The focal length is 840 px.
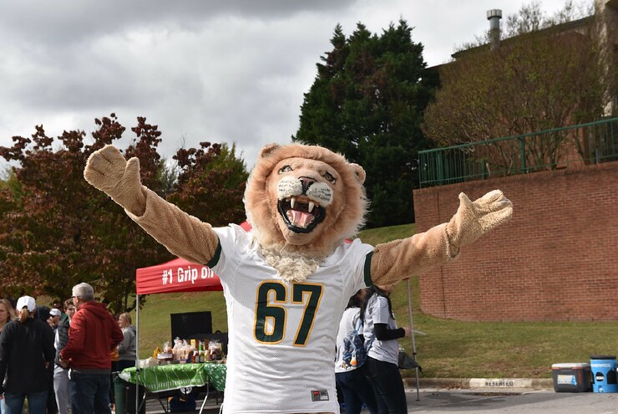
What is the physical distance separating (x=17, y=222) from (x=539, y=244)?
1183 cm

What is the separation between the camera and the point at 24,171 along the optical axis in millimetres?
18484

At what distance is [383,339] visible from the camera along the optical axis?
7.84 meters

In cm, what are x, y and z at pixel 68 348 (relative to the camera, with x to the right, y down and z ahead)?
(-259, 152, 906)

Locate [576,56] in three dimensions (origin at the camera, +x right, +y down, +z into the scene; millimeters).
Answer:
(7022, -3944, 22078)

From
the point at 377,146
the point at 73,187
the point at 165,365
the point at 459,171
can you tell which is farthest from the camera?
the point at 377,146

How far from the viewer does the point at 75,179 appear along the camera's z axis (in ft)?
61.4

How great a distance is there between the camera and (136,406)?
11289mm

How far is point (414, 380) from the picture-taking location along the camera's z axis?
48.9 feet

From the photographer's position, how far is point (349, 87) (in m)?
34.1

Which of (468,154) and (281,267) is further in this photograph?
(468,154)

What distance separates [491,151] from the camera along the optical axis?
74.8 ft

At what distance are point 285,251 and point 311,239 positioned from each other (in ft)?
0.53

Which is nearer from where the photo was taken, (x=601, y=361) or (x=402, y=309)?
(x=601, y=361)

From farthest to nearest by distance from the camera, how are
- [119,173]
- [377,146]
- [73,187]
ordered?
[377,146] → [73,187] → [119,173]

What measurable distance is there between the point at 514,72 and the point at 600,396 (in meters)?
12.0

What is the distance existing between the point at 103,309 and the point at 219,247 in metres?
5.52

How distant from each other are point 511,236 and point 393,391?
1321 centimetres

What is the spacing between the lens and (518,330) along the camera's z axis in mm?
17484

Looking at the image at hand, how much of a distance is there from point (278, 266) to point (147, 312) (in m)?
25.3

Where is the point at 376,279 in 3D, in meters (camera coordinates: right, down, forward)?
(0.37, 0.40, 4.64)

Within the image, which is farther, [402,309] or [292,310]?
[402,309]

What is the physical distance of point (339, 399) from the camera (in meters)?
11.3
